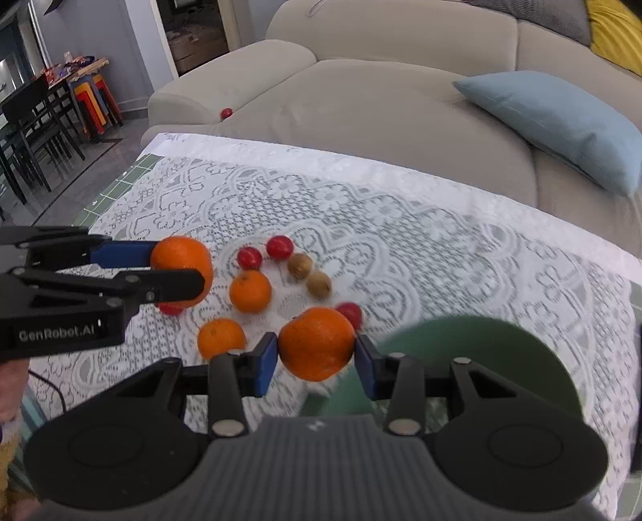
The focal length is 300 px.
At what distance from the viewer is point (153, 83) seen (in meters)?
1.699

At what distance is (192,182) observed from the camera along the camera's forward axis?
1.600 feet

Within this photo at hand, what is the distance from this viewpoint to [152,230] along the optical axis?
16.58 inches

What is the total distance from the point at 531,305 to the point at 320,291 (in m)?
0.244

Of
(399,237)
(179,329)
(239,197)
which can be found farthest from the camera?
(239,197)

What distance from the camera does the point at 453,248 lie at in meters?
0.340

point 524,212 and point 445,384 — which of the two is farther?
point 524,212

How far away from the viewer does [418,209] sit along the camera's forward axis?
1.265 ft

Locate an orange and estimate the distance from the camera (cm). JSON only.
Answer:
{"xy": [315, 343], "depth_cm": 13.6}

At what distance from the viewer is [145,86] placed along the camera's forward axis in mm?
1728

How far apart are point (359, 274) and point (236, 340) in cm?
15.2

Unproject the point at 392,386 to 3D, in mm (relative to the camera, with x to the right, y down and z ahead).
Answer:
(26, 41, 97)

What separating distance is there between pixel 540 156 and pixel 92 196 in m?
2.027

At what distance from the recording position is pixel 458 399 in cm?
6.9

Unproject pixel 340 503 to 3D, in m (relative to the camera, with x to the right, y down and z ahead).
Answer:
(0.003, 0.035, 0.035)

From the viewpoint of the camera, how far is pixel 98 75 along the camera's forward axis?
1.579m

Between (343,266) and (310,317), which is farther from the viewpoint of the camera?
(343,266)

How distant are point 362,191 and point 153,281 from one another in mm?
340
